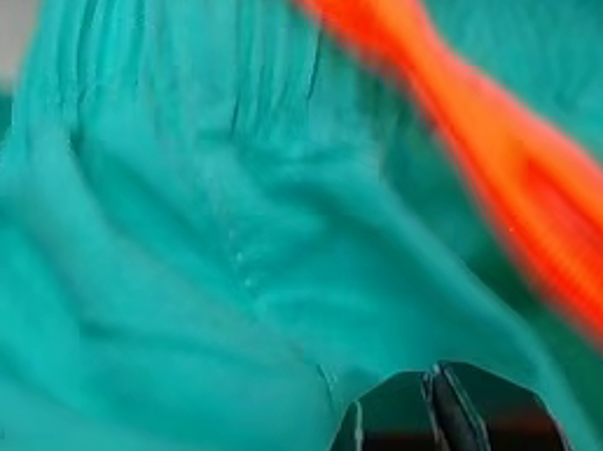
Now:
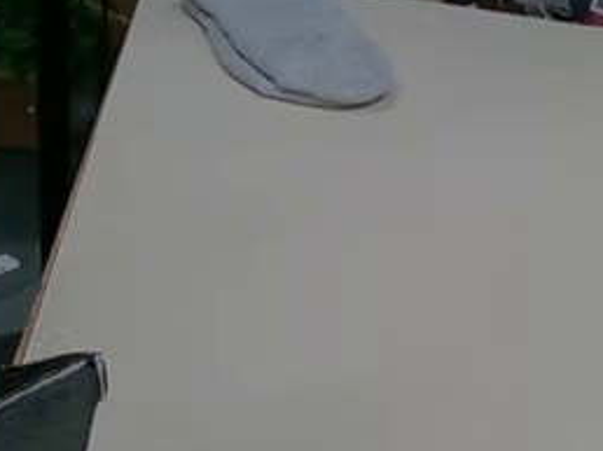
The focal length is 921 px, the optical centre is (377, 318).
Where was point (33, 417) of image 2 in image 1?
on the gripper
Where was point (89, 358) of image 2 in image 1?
on the gripper
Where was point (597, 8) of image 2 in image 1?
out of view
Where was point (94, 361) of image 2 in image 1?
on the gripper
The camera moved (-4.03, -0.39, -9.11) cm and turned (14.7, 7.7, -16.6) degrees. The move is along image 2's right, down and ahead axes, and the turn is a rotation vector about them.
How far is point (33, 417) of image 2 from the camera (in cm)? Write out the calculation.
Match in image 1: it moves with the camera, so can't triangulate
Depth by eye ≈ 8.4 cm
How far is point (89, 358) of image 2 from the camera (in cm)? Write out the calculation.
Match in image 1: it moves with the camera, so can't triangulate
Depth by eye ≈ 10.2 cm
